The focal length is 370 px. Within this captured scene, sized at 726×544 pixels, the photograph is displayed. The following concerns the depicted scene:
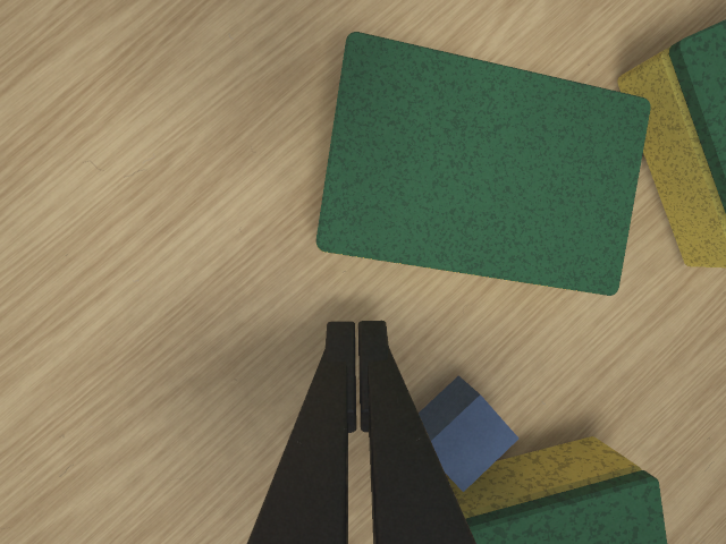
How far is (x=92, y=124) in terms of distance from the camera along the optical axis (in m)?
0.136

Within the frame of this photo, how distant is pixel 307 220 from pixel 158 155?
0.196ft

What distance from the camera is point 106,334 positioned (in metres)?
0.140

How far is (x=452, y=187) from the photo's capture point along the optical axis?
0.416ft

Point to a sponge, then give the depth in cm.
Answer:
(480, 168), 12.8 cm

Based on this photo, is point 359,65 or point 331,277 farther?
point 331,277

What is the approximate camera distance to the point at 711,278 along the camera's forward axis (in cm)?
16.8

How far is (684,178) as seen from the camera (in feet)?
0.485

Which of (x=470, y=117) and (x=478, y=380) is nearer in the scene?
(x=470, y=117)

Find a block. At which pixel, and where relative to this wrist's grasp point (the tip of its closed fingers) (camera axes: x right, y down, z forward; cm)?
(465, 432), offset (4.0, 3.7, 0.1)

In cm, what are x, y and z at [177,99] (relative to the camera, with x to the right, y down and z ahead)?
(-6.9, -6.4, 13.9)

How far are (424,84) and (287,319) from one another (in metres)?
0.098

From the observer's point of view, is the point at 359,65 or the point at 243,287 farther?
the point at 243,287

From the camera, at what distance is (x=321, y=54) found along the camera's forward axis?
14.4 cm

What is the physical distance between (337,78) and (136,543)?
19.7 cm

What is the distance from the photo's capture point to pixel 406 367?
0.154 m

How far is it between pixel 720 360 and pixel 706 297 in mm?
31

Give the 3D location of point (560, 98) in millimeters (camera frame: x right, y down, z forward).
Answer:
(69, -61, 130)

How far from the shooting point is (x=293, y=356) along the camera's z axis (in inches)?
5.84
